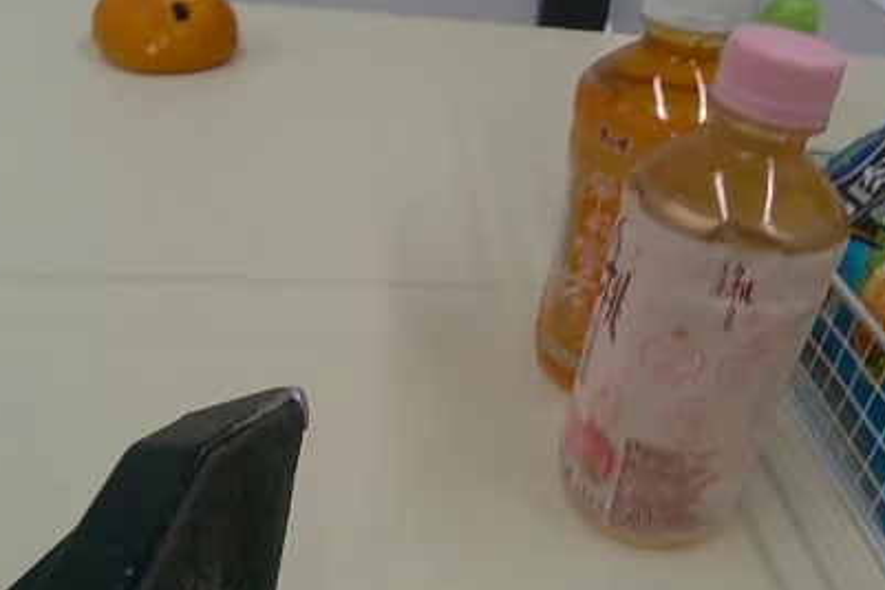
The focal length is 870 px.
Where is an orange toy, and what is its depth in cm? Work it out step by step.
Pixel: (155, 27)
Edge pixels: (93, 25), (237, 25)
Span in the image = 237 - 93 = 144 px
Real span ≈ 8.4 cm
Depth = focal length × real span / span in the image = 870 × 8.4 / 144 = 50.8 cm
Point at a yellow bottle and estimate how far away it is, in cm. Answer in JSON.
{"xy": [645, 93], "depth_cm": 27.4}
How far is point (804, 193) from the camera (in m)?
0.220
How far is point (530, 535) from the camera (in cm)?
27.6
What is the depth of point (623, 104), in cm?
27.5
